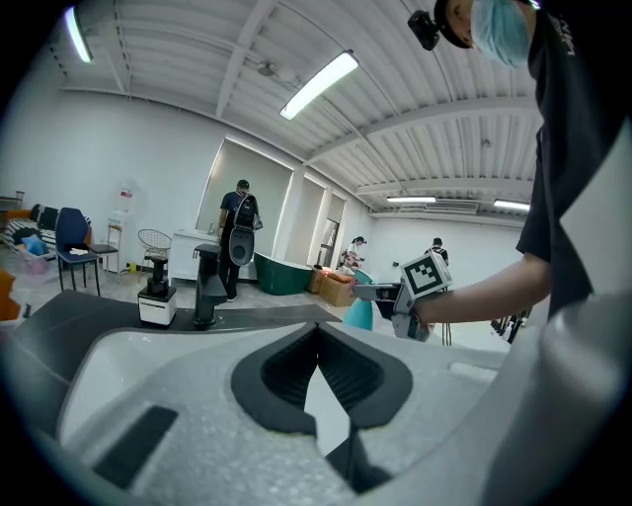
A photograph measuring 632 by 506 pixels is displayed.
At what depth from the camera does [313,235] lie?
3.872 metres

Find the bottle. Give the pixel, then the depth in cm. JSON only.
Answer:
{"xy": [356, 313], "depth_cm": 33.5}

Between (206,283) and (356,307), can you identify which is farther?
(356,307)

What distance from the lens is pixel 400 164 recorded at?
251.6 cm

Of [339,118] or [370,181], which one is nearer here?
[339,118]

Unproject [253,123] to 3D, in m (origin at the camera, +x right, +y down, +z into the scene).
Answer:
(-1.160, -2.324, 2.122)

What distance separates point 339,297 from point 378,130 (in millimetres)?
2796

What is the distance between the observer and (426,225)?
365.3cm

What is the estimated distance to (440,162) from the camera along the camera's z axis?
1.990 meters

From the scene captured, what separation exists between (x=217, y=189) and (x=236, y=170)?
50.8cm

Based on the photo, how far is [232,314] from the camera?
1.186 ft

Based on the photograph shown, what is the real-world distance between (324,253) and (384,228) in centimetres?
215.1

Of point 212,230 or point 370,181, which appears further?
point 370,181

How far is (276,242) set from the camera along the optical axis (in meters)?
3.231

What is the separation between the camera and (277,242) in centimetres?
321.4

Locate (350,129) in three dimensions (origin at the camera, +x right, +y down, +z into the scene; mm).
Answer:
(548, -1983, 2047)

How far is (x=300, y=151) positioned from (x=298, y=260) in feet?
8.254

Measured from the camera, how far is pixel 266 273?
8.272 feet
